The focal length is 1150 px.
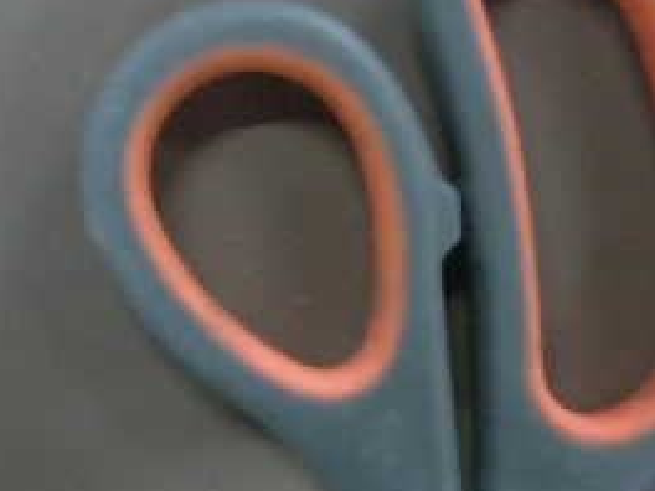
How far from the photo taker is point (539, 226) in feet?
0.512

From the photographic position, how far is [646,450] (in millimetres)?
147

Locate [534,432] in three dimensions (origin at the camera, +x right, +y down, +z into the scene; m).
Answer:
(0.026, 0.023, 0.144)

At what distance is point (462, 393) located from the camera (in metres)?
0.149

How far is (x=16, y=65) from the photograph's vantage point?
0.149m

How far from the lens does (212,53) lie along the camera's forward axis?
0.473 ft

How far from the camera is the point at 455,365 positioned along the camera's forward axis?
0.489ft

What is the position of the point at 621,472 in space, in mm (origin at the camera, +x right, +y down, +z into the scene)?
(37, 29, 146)

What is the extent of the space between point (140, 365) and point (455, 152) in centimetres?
5.0

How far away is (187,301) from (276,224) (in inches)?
0.69

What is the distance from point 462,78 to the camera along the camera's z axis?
0.475 feet

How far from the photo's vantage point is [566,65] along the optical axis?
0.155 metres

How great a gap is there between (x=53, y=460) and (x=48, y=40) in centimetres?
5.5

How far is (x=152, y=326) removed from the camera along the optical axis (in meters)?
0.145

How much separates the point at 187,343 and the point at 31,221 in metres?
0.027

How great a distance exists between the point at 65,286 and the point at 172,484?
0.030 metres

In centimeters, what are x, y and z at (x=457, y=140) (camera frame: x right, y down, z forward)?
(1.6, -1.3, 14.6)
